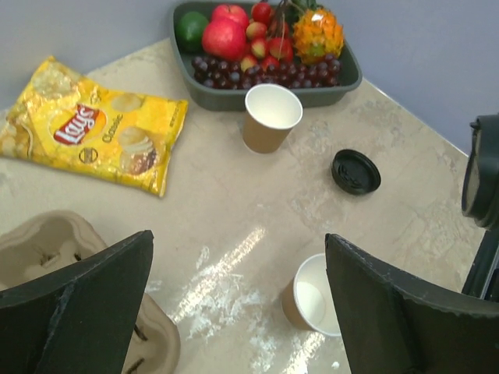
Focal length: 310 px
how far left or right do the fingers have to go to be in line with the cardboard cup carrier at column 47, row 249
1) 0.219 m right
2) 0.219 m left
=> 2
how far left or right do the fingers have to go to be in line with the fruit tray at column 222, row 98
1) 0.042 m left
2) 0.042 m right
=> 1
Along the tool's pointing axis, how far past the tip is the cardboard cup carrier at column 47, row 249?
1) 0.293 m
2) 0.051 m
3) 0.164 m
4) 0.092 m
=> 4
In the direction the fingers point, how far is the fruit tray at column 222, row 98 ahead of the jaws?
1) 0.362 m
2) 0.202 m
=> 1
